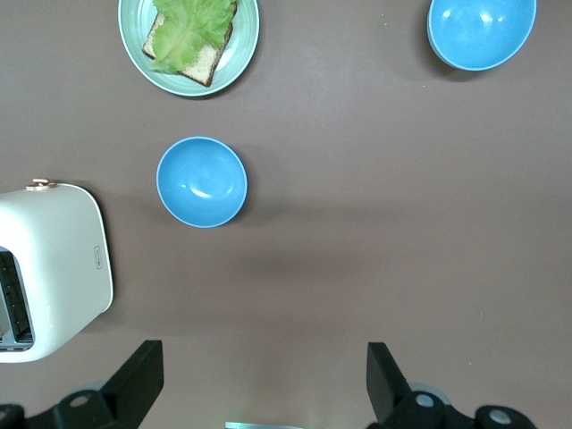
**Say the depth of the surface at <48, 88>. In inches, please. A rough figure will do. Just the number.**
21

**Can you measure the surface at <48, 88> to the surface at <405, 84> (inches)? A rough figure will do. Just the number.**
22

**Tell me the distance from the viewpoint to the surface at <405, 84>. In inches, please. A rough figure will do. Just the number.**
20

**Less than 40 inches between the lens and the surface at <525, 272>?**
yes

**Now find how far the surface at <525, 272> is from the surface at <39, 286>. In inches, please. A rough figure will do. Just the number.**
29

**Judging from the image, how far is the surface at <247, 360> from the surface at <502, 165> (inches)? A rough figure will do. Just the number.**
21

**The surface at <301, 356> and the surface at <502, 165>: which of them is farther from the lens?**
surface at <301, 356>

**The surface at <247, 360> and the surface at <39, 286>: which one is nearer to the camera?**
surface at <39, 286>

